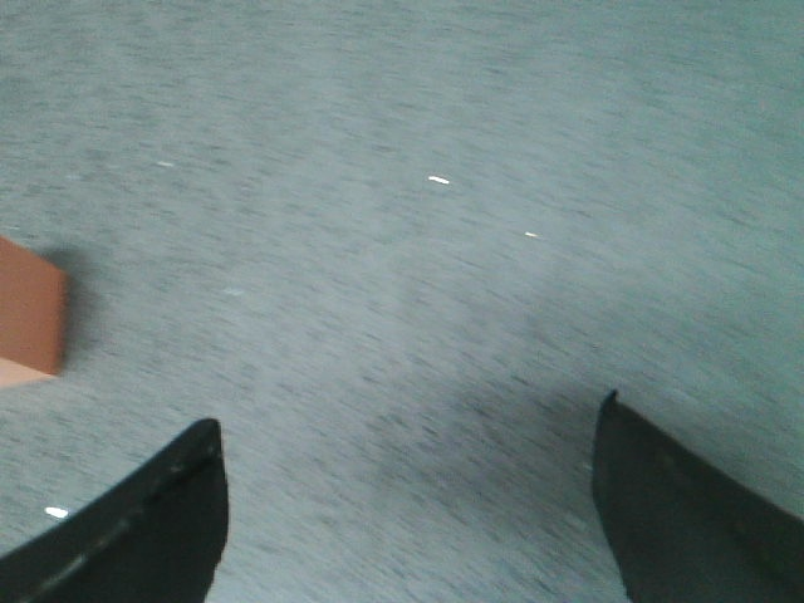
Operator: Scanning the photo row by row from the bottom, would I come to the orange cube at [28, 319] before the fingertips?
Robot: Nope.
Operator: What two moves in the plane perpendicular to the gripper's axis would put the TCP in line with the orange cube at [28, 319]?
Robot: Go 7.3in to the left and 2.0in down.
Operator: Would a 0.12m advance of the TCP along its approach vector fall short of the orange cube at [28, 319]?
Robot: Yep.
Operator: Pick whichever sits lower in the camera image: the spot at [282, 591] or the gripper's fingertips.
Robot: The spot at [282, 591] is lower in the camera image.
